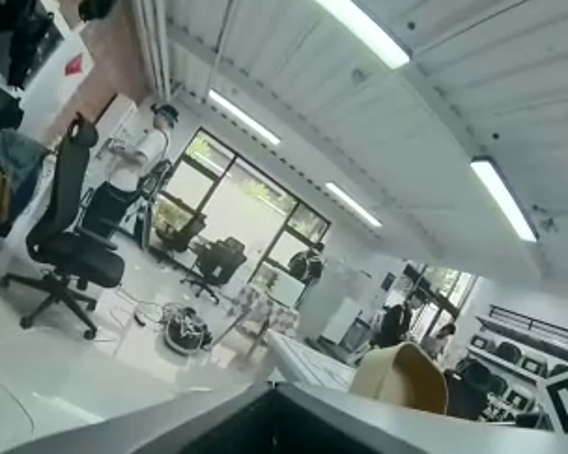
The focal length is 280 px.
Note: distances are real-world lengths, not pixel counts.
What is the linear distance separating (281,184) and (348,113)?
2.304 metres

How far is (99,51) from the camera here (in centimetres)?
254.6

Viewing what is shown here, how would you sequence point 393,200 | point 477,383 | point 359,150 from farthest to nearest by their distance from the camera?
point 393,200
point 359,150
point 477,383

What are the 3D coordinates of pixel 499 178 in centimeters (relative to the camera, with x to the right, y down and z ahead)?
(179.6, -42.5, 203.7)

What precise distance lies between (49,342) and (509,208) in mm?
3616

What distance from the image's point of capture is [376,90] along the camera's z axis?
263.1cm

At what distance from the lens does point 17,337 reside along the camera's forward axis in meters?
1.024

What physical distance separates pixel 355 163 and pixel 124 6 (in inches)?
143.11

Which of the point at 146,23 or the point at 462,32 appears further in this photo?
the point at 146,23

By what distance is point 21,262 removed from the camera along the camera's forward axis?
1.642 m

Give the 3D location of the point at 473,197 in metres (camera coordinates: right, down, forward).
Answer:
(2.320, -0.390, 3.114)

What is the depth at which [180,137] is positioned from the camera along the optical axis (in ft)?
16.218

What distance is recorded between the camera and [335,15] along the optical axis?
1632 mm

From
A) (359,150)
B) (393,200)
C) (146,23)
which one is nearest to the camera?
(146,23)

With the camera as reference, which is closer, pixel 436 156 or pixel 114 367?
pixel 114 367

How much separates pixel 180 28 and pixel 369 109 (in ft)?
8.869

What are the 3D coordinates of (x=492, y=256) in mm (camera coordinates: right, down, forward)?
(3379, 444, 3995)

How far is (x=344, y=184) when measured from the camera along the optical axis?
188.72 inches

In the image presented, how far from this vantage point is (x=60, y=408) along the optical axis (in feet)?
2.824

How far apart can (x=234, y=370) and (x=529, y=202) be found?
350.0 cm

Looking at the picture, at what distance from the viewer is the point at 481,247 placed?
401.2 cm

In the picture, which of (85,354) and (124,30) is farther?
(124,30)

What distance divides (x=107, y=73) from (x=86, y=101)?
44.9 centimetres
